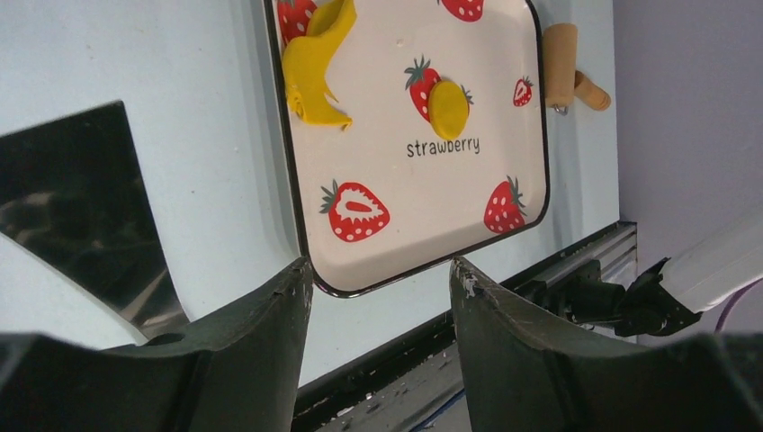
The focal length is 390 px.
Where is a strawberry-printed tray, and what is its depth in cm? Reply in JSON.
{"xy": [408, 197], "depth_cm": 34.2}
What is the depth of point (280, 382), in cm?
10.2
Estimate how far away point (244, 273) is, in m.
0.249
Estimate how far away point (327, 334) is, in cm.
29.3
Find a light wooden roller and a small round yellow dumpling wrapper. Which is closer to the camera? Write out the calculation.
Light wooden roller: pixel (560, 35), depth ≈ 46.7 cm
Small round yellow dumpling wrapper: pixel (449, 103), depth ≈ 36.7 cm
Depths: 36.7 < 46.7
Answer: small round yellow dumpling wrapper
